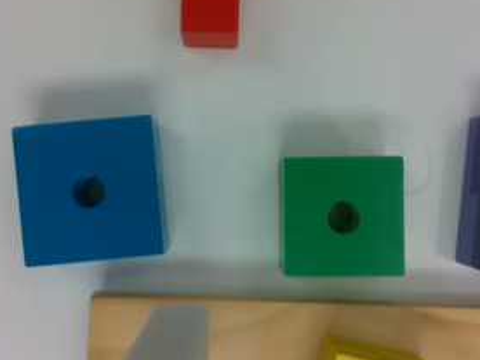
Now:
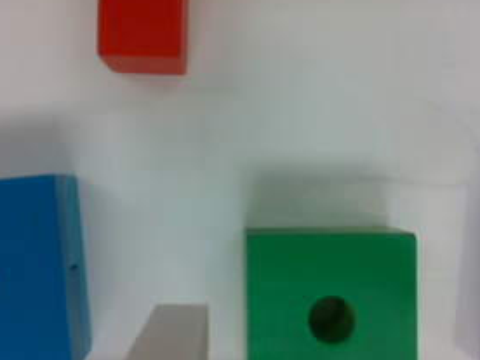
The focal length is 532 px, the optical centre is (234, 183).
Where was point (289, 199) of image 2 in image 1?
[312, 139]
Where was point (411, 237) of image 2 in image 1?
[400, 159]
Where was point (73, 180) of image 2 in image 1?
[157, 124]
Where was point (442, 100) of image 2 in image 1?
[425, 66]
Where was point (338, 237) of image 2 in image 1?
[348, 159]
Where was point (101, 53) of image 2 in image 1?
[183, 30]
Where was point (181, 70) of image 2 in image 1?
[235, 45]
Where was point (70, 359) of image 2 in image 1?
[162, 243]
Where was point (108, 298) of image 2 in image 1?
[181, 211]
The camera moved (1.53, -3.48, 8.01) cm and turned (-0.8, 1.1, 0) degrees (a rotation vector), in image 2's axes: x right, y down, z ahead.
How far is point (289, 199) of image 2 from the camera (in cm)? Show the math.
Match in image 1: (312, 139)
Lens distortion: small
Corrected for the turn = (312, 139) rotated by (0.8, -1.1, 0) degrees = (302, 132)
Parallax in y = 132 − 199 = -67 px
Pixels from centre = 132 − 183 = -51 px
Depth = (focal length × move down − pixels from centre × move ahead) / parallax = (532 × (-3.48) − (-51) × 8.01) / (-67) = (-1851.36 − (-408.51)) / (-67) = -1442.85 / (-67) = 21.5 cm
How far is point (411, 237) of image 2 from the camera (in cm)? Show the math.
Match in image 1: (400, 159)
Lens distortion: small
Corrected for the turn = (400, 159) rotated by (0.8, -1.1, 0) degrees = (389, 152)
Parallax in y = 152 − 237 = -85 px
Pixels from centre = 152 − 183 = -31 px
Depth = (focal length × move down − pixels from centre × move ahead) / parallax = (532 × (-3.48) − (-31) × 8.01) / (-85) = (-1851.36 − (-248.31)) / (-85) = -1603.05 / (-85) = 18.9 cm
